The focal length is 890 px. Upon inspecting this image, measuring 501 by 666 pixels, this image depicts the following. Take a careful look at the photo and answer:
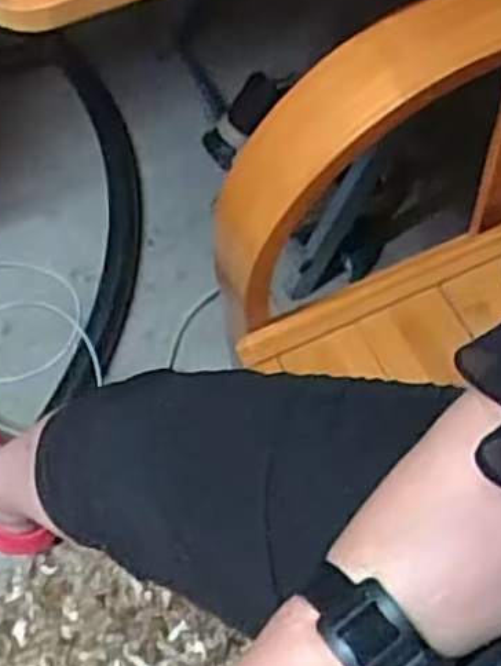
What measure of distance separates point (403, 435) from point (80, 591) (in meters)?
0.546

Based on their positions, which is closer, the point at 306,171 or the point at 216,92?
the point at 306,171

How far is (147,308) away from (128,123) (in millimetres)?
238

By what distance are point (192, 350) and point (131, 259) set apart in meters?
0.147

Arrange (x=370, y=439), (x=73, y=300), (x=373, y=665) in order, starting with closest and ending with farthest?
(x=373, y=665), (x=370, y=439), (x=73, y=300)

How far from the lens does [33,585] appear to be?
962 millimetres

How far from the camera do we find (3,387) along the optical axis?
3.546 feet

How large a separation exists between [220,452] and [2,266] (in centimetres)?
71.7

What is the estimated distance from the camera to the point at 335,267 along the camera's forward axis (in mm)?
1091

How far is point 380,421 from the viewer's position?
0.534 meters

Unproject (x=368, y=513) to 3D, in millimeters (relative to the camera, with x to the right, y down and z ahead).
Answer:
(58, 88, 445)

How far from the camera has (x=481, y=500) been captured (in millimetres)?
427

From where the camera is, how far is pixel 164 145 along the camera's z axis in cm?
116.0

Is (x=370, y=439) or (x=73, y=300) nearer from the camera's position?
(x=370, y=439)

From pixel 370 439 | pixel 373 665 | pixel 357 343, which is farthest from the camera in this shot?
pixel 357 343

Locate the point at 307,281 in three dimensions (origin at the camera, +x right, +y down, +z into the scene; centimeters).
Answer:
(6.9, -6.4, 107.8)

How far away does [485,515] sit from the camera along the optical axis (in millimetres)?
425

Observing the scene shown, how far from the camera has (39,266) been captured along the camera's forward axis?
3.834 ft

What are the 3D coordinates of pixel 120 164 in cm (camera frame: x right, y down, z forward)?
(-16.7, -21.8, 113.2)

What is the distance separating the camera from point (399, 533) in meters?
0.431

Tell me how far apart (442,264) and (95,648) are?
531 millimetres

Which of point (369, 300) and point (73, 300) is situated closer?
point (369, 300)

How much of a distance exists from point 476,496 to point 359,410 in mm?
123
